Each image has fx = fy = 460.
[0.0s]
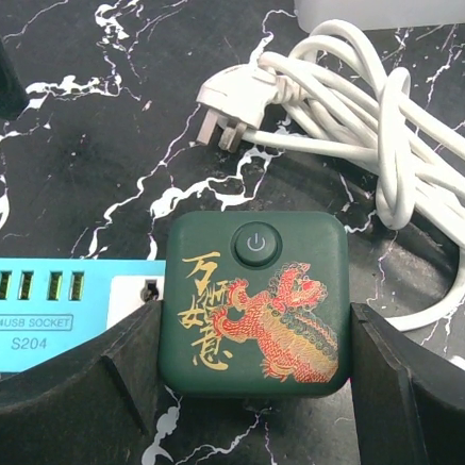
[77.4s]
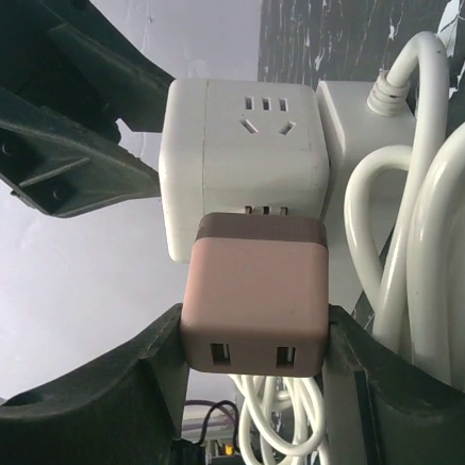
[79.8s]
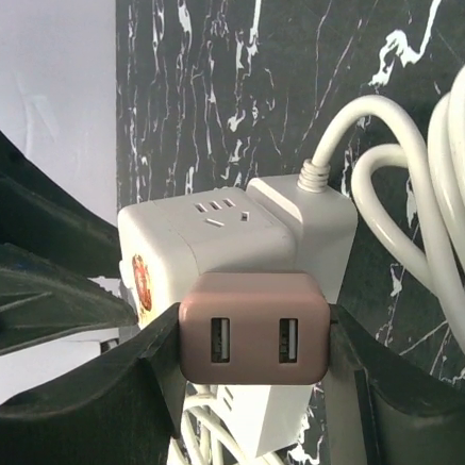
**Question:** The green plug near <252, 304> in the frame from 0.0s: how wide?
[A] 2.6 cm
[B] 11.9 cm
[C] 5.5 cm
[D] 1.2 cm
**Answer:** C

